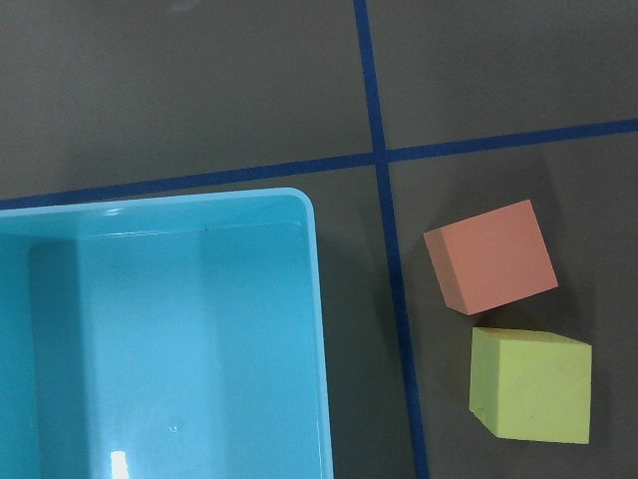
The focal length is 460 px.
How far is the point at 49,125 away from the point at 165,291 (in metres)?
0.167

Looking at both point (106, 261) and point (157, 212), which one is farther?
point (106, 261)

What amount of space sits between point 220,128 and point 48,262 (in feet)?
0.576

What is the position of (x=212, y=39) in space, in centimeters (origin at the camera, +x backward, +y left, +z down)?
(-37.6, 8.6, -16.4)

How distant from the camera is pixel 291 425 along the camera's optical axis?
364mm

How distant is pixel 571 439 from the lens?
11.85 inches

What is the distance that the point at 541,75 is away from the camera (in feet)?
1.211

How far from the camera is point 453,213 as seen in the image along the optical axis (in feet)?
1.207

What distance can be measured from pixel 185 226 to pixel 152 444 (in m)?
0.175

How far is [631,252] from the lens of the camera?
1.190ft

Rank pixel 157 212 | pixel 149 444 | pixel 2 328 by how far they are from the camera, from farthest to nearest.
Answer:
1. pixel 149 444
2. pixel 2 328
3. pixel 157 212

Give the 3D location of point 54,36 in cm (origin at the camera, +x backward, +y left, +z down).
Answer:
(-37.9, 21.8, -16.9)

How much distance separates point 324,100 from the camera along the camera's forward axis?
372 millimetres

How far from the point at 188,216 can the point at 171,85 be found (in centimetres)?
13.0

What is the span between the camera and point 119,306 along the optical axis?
369 mm

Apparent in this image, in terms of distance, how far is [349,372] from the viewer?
0.366 metres

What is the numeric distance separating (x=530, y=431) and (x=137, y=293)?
303 mm

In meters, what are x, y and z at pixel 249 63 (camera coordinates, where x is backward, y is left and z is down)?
(-0.375, 0.056, -0.144)

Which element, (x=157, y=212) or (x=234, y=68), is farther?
(x=234, y=68)

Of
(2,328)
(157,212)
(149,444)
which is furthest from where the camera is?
(149,444)

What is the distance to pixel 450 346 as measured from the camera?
0.364 m

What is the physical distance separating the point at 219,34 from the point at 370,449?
353 mm
